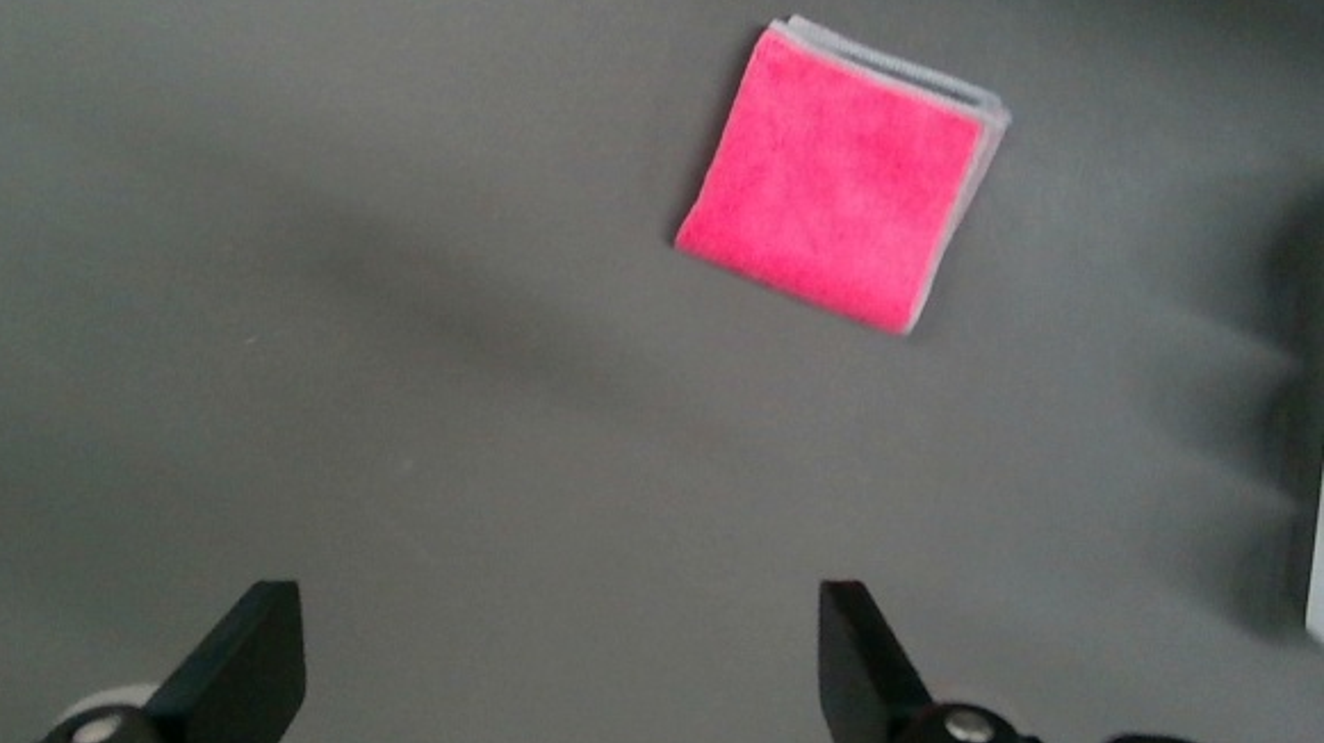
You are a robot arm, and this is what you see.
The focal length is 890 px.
Question: Please work out how wide the folded pink cloth is. Answer in inches.
Answer: 4.7

Question: Camera distance of the folded pink cloth? Answer in inches.
Answer: 16.4

